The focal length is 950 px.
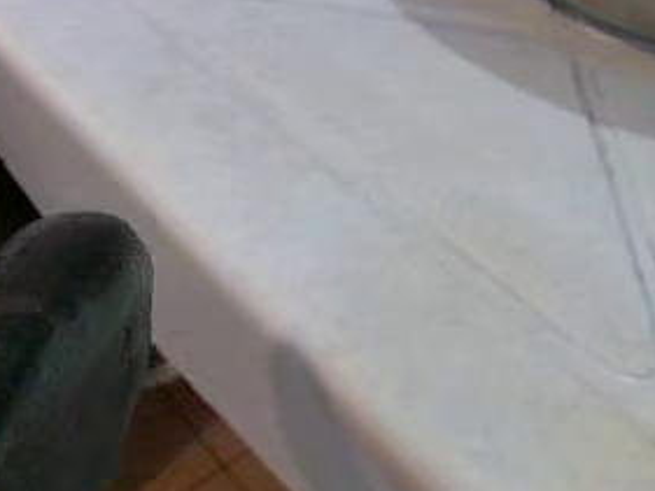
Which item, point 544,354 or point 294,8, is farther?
point 294,8

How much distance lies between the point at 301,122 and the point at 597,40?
72mm

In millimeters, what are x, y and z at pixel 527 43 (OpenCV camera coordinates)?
(44, -44, 203)

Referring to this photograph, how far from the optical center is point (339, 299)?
149 millimetres

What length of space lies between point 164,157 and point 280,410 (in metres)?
0.05

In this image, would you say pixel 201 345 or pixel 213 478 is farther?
pixel 213 478

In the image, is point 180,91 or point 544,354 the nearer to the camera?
point 544,354

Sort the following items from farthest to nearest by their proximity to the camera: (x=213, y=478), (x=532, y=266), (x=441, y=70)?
(x=213, y=478) → (x=441, y=70) → (x=532, y=266)

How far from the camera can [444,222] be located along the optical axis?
0.534 ft

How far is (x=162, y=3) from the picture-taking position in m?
0.21

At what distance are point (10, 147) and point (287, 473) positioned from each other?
106mm

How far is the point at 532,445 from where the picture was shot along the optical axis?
13.1 cm

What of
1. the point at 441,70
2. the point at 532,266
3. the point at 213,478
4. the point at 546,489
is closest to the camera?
the point at 546,489

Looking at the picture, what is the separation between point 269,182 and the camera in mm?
168

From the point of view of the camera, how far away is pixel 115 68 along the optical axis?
0.626 ft

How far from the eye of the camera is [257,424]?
0.568ft

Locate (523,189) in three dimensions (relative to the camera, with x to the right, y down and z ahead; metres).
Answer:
(0.035, -0.010, 0.170)

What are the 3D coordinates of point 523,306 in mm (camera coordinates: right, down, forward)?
(31, 10, 150)

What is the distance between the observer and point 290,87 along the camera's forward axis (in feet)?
0.62

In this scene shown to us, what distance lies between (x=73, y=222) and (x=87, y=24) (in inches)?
4.59

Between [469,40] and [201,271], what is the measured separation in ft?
0.26

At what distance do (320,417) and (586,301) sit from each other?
47 millimetres

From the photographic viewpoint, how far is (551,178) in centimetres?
17.3
